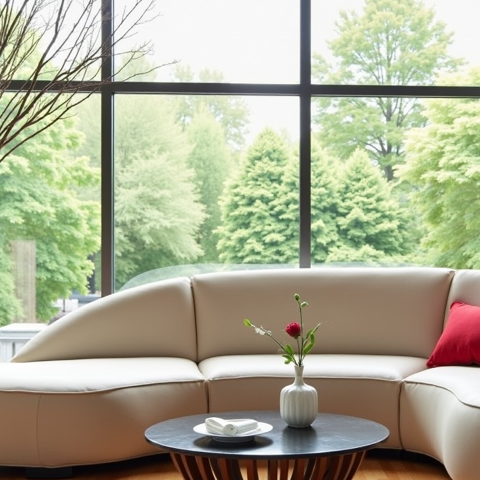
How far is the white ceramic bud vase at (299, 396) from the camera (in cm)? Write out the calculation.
Edges: (299, 365), (299, 428)
Actual size ≈ 22.1 cm
Apparent size = 428 - 365 = 63 px
Focal length ≈ 800 px
Distance = focal length * actual size / apparent size = 800 * 22.1 / 63 = 280.6 cm
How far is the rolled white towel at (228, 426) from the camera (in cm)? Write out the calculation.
Edges: (204, 423), (257, 426)
Actual size ≈ 17.5 cm
Apparent size = sqrt((257 - 204)^2 + (426 - 423)^2) = 53 px
Distance = focal length * actual size / apparent size = 800 * 17.5 / 53 = 264.2 cm
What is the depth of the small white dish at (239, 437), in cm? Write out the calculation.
Edges: (193, 429), (272, 428)
Actual size ≈ 26.2 cm
Apparent size = sqrt((272 - 193)^2 + (429 - 428)^2) = 79 px
Distance = focal length * actual size / apparent size = 800 * 26.2 / 79 = 265.3 cm
